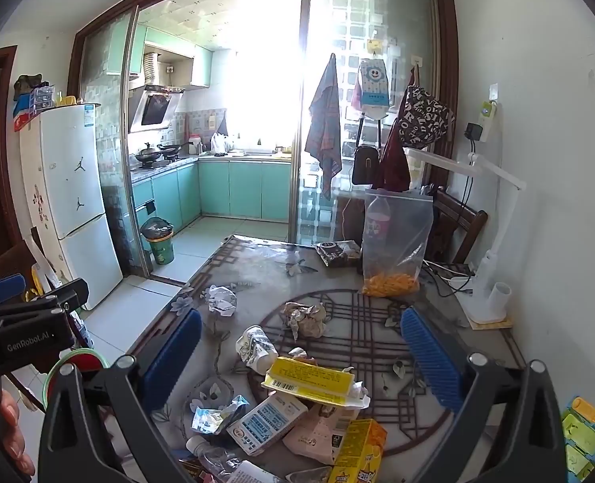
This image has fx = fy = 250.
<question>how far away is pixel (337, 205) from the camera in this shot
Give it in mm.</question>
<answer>about 1280 millimetres</answer>
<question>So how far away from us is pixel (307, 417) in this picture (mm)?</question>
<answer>about 277 millimetres</answer>
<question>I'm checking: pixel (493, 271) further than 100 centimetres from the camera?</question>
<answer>no</answer>
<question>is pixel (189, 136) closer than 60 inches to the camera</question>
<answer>no</answer>
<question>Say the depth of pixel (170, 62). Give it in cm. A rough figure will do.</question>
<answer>about 215 centimetres</answer>
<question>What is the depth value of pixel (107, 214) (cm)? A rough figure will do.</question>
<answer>about 161 centimetres</answer>
